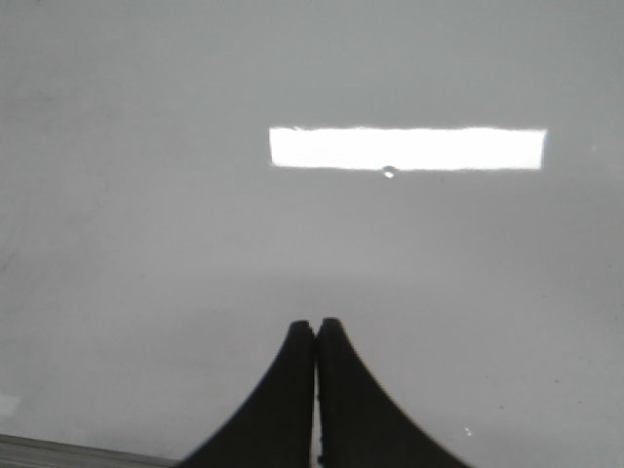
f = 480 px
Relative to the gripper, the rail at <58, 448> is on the left.
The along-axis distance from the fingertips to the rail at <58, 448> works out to 46 mm.
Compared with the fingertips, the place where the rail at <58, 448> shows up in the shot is lower.
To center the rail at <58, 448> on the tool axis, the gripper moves 99 mm to the left and 75 mm down.
